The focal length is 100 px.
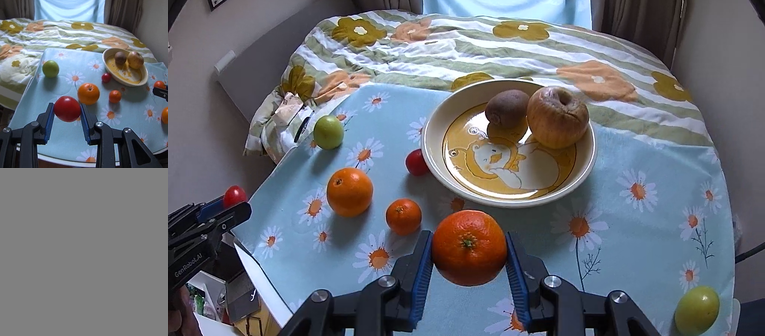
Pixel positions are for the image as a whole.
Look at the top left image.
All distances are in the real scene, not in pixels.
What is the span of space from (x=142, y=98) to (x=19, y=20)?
1.561 meters

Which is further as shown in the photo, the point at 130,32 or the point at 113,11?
the point at 130,32

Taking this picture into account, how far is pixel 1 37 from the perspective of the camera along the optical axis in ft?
2.050

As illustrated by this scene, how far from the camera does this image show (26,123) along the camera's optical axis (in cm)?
19.6

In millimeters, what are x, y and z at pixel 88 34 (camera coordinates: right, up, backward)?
(65, 485, -872)

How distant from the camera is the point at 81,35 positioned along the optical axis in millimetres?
853

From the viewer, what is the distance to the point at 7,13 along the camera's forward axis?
802 mm

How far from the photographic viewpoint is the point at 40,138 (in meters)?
0.058

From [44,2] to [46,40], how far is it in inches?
36.85

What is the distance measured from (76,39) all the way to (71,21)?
0.467 m

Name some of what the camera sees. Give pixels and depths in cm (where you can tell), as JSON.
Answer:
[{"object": "daisy-print tablecloth", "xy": [122, 126], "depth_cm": 22.9}, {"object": "orange", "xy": [167, 115]}, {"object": "red tomato", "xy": [67, 110], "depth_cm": 9.8}]

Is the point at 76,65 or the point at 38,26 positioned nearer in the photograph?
the point at 76,65

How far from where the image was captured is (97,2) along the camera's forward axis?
3.605ft

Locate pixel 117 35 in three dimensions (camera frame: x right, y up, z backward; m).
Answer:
(0.410, 0.548, -0.972)

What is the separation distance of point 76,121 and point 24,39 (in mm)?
941

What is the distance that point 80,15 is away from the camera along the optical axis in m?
1.258

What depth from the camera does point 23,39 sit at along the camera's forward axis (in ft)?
2.458

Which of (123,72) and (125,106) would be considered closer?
(125,106)
